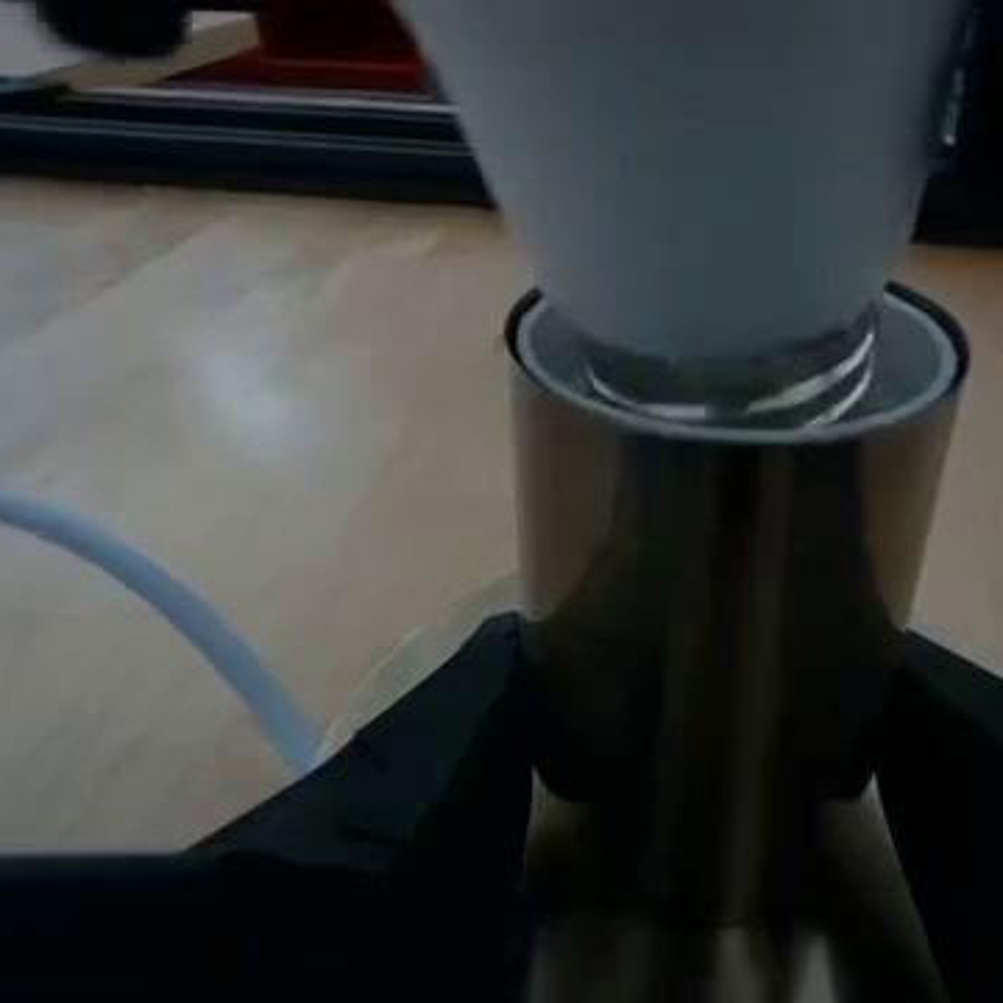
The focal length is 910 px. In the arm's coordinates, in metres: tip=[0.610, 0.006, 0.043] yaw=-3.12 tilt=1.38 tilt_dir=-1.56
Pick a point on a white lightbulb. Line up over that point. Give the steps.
White lightbulb: at (700, 140)
Where the gripper would land: (685, 837)
Error right in the image ≈ -0.009 m
Error up in the image ≈ -0.028 m, ignoring height (the point only appears above the landing spot because of the viewpoint)
Image right, in the arm's axes = (cos(yaw), sin(yaw)) = (cos(-3.12), sin(-3.12)) = (-1.000, -0.022)
Image up, in the arm's axes = (-sin(yaw), cos(yaw)) = (0.022, -1.000)
Move = error right × image right + error up × image up = -0.009 × (-1.000, -0.022) + (-0.028) × (0.022, -1.000) = (0.008, 0.028) m
New position = tip + move = (0.610, 0.006) + (0.008, 0.028) = (0.618, 0.034) m
Distance to move = √(0.008² + 0.028²) = 0.029 m
Lined up before the move (within 0.02 m)? 0.029 ≥ 0.02, so no
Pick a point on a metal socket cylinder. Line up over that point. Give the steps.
Metal socket cylinder: at (728, 586)
Where the gripper would land: (685, 837)
Error right in the image ≈ -0.003 m
Error up in the image ≈ -0.026 m, ignoring height (the point only appears above the landing spot because of the viewpoint)
Image right, in the arm's axes = (cos(yaw), sin(yaw)) = (cos(-3.12), sin(-3.12)) = (-1.000, -0.022)
Image up, in the arm's axes = (-sin(yaw), cos(yaw)) = (0.022, -1.000)
Move = error right × image right + error up × image up = -0.003 × (-1.000, -0.022) + (-0.026) × (0.022, -1.000) = (0.002, 0.026) m
New position = tip + move = (0.610, 0.006) + (0.002, 0.026) = (0.612, 0.032) m
Distance to move = √(0.002² + 0.026²) = 0.026 m
Lined up before the move (within 0.02 m)? 0.026 ≥ 0.02, so no
